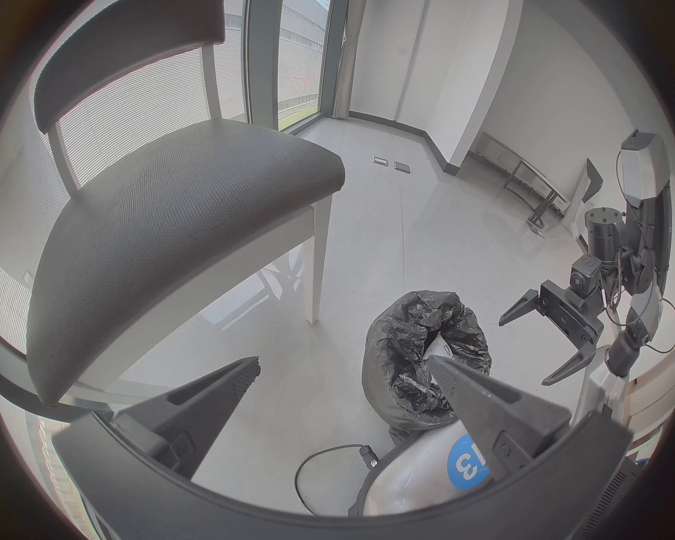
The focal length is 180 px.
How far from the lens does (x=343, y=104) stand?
66.89 inches

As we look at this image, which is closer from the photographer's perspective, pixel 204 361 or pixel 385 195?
pixel 204 361

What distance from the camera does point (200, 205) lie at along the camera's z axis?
0.099 m

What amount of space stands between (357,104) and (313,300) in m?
2.718

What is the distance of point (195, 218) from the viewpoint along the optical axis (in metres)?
0.094

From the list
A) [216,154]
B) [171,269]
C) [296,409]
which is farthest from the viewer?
[296,409]

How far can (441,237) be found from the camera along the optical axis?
80.8 cm

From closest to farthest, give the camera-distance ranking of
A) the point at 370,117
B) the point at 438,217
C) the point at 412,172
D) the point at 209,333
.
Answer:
the point at 209,333, the point at 438,217, the point at 412,172, the point at 370,117

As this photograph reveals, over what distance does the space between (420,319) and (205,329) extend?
0.554 metres

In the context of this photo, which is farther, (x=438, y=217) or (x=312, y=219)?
(x=438, y=217)

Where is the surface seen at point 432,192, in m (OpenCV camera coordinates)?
(0.621, -0.513, 1.056)

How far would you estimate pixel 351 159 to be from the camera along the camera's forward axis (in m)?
1.146

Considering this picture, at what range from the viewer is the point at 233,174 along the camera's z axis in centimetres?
12.1

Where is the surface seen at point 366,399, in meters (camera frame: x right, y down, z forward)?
(0.074, 0.337, 0.412)

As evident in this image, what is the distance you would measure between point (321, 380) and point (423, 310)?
0.315 metres

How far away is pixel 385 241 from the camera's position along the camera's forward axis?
732 mm

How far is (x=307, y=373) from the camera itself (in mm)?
432

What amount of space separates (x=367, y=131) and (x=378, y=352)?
216.4cm

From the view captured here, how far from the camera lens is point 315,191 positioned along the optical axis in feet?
0.468

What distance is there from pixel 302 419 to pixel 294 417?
2.0 centimetres

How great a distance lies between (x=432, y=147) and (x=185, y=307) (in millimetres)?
2392

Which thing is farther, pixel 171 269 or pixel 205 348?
pixel 205 348

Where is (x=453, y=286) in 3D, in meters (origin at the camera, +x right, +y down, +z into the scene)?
(0.463, 0.063, 0.655)
